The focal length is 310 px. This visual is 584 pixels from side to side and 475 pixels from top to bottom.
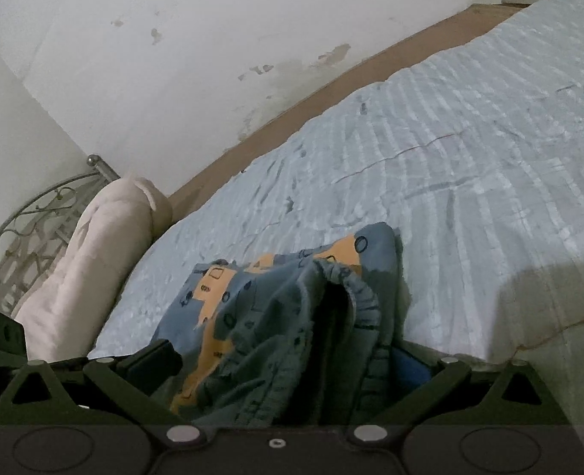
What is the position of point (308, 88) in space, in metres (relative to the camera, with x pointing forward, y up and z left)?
(1.293, 0.651, -0.077)

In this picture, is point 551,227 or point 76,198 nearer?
point 551,227

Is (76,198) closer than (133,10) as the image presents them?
No

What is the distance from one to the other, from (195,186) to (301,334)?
1.414 metres

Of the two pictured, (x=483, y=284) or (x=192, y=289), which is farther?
(x=192, y=289)

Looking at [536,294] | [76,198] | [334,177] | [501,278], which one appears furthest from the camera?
[76,198]

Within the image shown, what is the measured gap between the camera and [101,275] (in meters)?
0.699

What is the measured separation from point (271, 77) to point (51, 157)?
1.418 meters

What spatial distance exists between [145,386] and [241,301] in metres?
0.099

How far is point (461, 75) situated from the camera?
310 mm

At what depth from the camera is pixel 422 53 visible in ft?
2.338

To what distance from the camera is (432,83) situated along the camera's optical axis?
1.115 ft

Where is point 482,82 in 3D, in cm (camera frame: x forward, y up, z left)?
(26.9, 17.0, -20.5)

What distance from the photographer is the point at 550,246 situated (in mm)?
114

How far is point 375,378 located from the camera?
0.117 metres

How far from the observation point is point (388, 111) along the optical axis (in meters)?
0.356

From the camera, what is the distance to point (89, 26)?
116.6cm

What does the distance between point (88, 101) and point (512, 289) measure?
2079 millimetres

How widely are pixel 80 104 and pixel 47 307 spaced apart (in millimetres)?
1535

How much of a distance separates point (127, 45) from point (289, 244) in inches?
62.81

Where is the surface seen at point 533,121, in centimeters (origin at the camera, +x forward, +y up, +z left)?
(18.5, 9.5, -18.9)

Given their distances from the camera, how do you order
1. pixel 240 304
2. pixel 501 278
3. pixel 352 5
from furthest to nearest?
1. pixel 352 5
2. pixel 240 304
3. pixel 501 278

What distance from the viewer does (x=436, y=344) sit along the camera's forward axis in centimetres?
12.2
